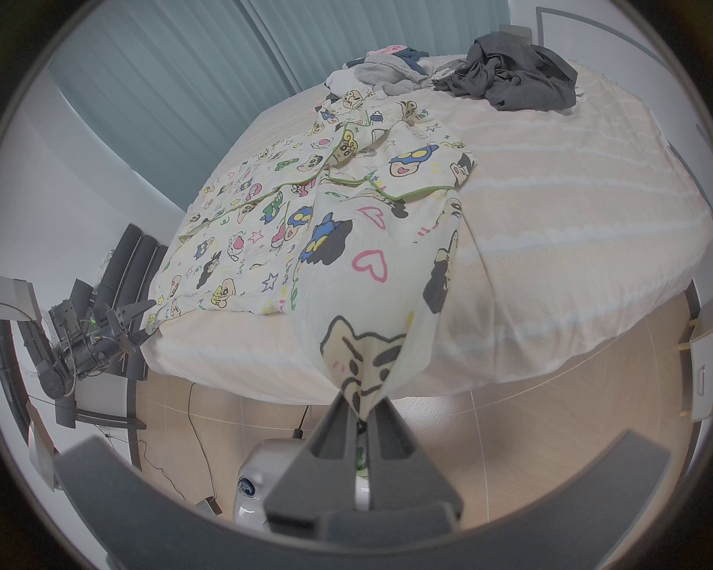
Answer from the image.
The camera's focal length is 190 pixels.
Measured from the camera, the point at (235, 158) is 0.546 m away.
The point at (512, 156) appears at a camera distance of 0.173 m.
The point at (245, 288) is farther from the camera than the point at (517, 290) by 0.076 m.
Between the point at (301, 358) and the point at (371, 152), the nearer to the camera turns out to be the point at (301, 358).
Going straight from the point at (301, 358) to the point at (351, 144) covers 0.271 m.
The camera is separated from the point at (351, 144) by 0.228 m.
